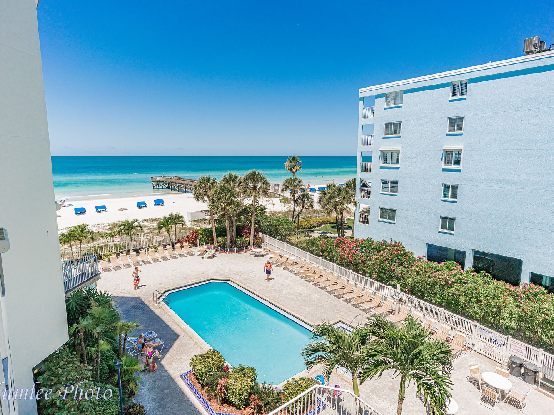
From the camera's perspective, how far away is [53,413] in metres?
7.58

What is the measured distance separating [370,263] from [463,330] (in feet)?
19.1

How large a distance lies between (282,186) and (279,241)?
11.7m

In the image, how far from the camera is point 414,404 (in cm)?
953

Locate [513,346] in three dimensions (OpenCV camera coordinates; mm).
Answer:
(8698, 5108, 11287)

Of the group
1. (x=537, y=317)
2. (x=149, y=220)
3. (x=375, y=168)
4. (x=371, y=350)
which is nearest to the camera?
(x=371, y=350)

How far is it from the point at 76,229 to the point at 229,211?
10594 millimetres

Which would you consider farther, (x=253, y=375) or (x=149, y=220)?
(x=149, y=220)

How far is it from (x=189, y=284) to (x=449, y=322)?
46.1 feet

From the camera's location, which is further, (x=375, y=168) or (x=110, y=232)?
(x=110, y=232)

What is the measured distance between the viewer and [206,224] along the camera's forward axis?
3216 cm

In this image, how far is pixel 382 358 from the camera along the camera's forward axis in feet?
24.2

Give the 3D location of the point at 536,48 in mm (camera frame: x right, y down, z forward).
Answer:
(13345, -8162, 15783)

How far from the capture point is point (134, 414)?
28.7ft

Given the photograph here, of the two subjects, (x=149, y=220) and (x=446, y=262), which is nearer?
(x=446, y=262)

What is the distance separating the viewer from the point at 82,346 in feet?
30.6

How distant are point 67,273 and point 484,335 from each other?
16204 mm

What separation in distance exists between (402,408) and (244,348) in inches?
260

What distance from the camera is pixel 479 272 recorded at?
1754 cm

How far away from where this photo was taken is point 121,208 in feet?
146

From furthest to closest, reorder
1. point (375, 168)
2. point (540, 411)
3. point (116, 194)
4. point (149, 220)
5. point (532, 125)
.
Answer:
point (116, 194) > point (149, 220) > point (375, 168) > point (532, 125) > point (540, 411)

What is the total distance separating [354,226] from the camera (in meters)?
23.1

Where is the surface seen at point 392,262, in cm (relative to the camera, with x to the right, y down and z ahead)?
(655, 312, 1741)
